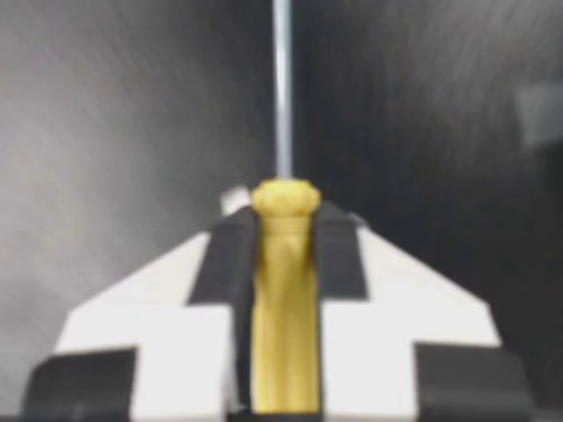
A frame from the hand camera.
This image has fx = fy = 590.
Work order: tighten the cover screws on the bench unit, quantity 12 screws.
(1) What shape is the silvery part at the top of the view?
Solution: It is a long, thin, straight rod.
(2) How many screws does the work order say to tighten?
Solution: The work order says to tighten 12 screws.
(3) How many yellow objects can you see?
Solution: There is one yellow object.
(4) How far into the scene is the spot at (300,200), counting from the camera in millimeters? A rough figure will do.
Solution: About 116 millimeters.
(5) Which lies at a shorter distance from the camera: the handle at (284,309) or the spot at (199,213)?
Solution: The handle at (284,309).
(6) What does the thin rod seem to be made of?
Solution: Shiny metal.
